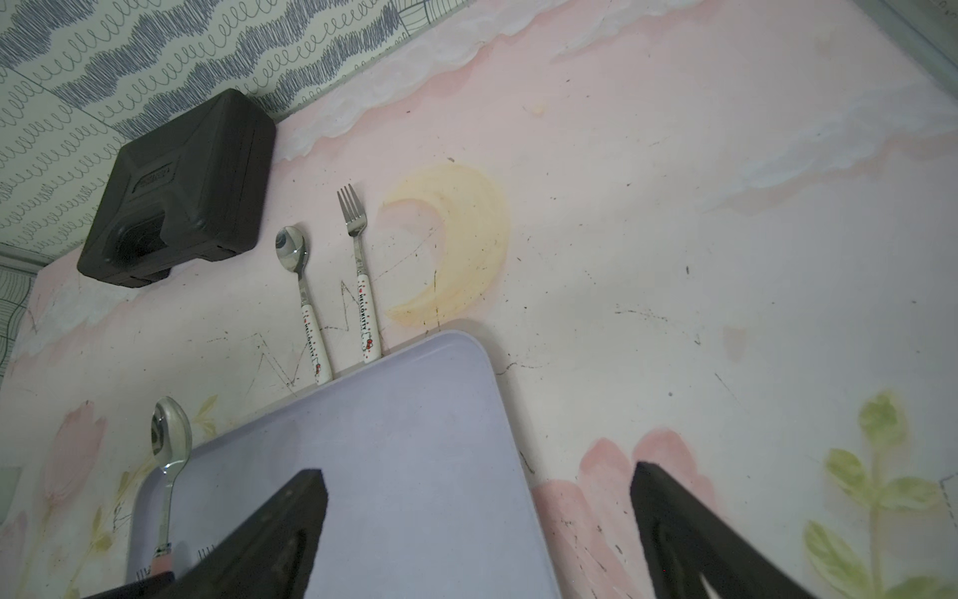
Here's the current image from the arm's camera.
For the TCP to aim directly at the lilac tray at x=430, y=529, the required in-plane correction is 31 mm left and 151 mm down.
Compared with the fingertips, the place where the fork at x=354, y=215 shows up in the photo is higher.
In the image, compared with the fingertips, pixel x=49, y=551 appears lower.
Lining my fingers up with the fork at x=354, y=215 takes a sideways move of 130 mm left.
